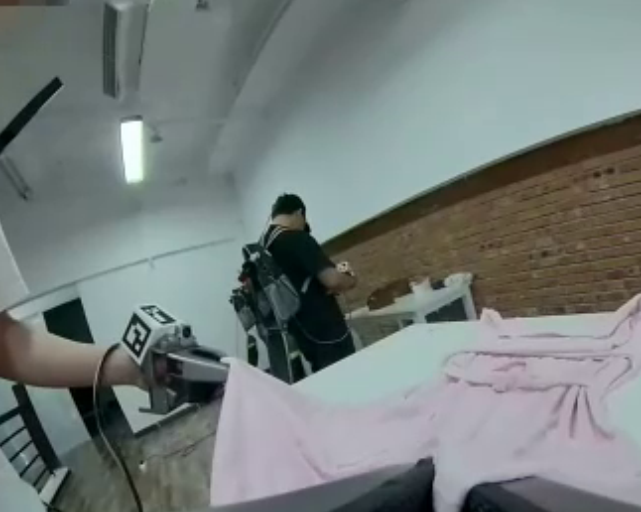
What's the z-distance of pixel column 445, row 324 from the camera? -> 0.92m
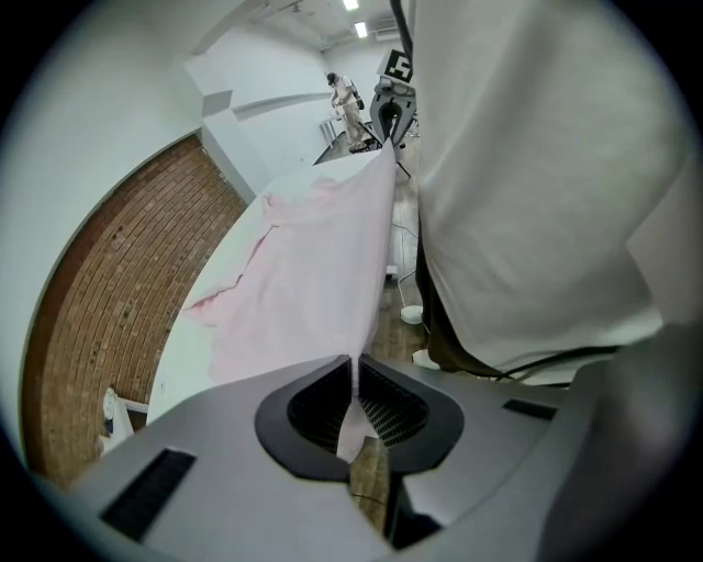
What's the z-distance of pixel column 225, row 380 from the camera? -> 0.21m
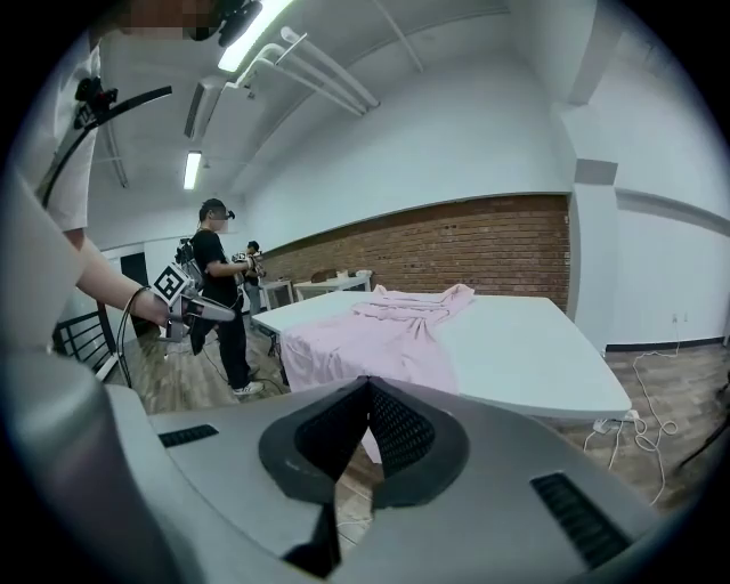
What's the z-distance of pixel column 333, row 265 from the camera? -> 2.44m
